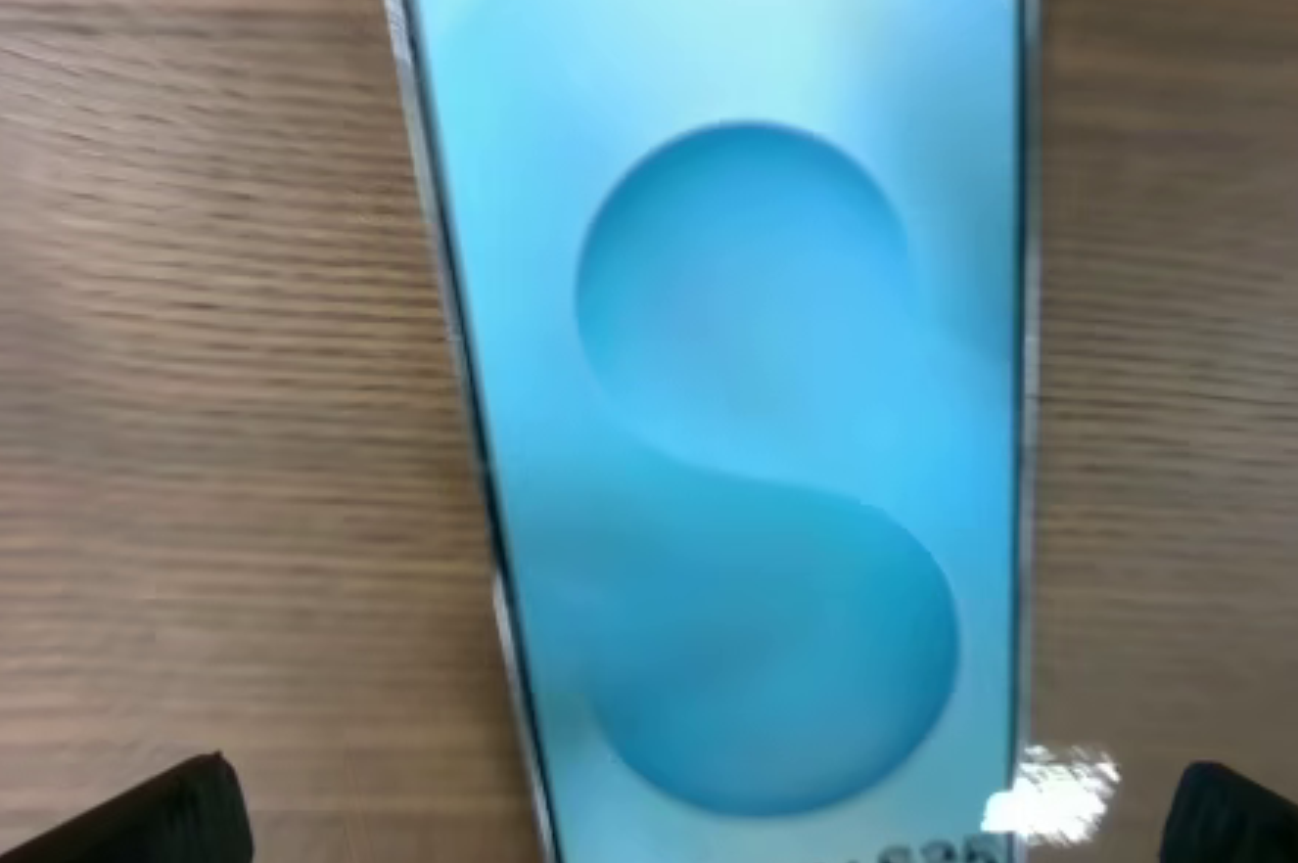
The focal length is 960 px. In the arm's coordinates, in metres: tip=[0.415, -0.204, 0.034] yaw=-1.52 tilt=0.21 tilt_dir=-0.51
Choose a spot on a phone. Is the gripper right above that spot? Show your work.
Phone: pixel (715, 115)
Where the gripper would land: (686, 653)
Gap right in the picture: about 0.003 m
Gap up in the picture: about 0.068 m
Picture right, in the arm's axes = (cos(yaw), sin(yaw)) = (cos(-1.52), sin(-1.52)) = (0.051, -0.999)
Picture up, in the arm's axes = (-sin(yaw), cos(yaw)) = (0.999, 0.051)
Move = gap right * picture right + gap up * picture up = 0.003 * (0.051, -0.999) + 0.068 * (0.999, 0.051) = (0.068, 0.000) m
Goal = tip + move = (0.415, -0.204) + (0.068, 0.000) = (0.483, -0.204) m
Distance to move = sqrt(0.068^2 + 0.000^2) = 0.068 m
Lined up (within 0.02 m)? 0.068 >= 0.02, so no
